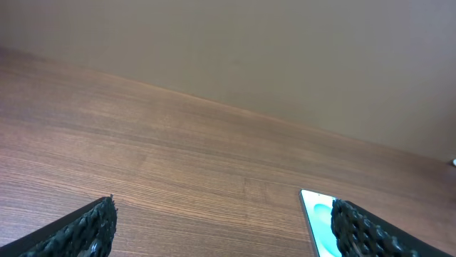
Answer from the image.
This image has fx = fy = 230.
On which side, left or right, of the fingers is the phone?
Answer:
right
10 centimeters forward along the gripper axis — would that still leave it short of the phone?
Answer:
yes
